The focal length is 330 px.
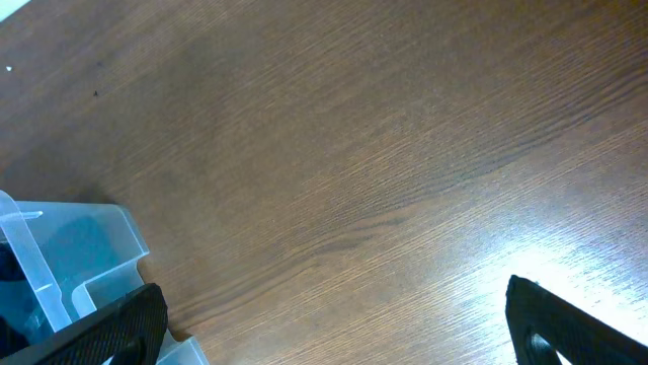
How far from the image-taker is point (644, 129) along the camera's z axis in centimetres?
29.8

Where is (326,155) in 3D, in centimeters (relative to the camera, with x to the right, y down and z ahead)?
(0.6, -2.6, 33.4)

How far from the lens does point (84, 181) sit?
369 mm

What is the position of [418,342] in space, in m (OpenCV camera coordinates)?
(0.097, 0.159, 0.324)

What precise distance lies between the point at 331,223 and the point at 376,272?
2.59 inches

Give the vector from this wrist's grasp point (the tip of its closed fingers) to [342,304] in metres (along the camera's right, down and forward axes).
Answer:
(0.022, 0.090, 0.238)

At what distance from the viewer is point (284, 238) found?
13.40 inches

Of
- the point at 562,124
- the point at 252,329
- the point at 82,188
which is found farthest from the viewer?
the point at 82,188

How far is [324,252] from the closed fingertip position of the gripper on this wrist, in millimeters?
243

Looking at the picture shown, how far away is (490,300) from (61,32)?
1.784ft

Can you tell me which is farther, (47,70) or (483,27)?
(47,70)

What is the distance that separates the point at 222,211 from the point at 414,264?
205 mm

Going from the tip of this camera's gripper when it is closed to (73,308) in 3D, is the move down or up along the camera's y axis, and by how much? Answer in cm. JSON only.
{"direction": "down", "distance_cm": 6.3}

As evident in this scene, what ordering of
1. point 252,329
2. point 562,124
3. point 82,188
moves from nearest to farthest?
point 562,124, point 252,329, point 82,188

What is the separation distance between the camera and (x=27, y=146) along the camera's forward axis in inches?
14.85

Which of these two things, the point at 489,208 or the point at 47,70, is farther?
the point at 47,70

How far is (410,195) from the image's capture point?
324mm

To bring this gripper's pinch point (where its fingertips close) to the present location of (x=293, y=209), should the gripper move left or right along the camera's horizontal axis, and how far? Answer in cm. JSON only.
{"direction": "left", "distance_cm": 2.9}

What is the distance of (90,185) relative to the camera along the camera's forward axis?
36.8cm

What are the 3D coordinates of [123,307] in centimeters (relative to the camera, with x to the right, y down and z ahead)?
(-4.8, 3.1, 7.9)

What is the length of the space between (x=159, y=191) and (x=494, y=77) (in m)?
0.363

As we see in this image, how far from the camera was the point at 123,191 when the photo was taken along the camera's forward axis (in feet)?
1.190

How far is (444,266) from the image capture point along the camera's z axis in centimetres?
32.0

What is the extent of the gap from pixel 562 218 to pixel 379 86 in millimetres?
214

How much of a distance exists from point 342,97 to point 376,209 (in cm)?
11.7

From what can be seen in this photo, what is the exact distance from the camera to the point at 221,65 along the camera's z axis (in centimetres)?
34.8

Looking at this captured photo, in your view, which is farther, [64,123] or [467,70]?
[64,123]
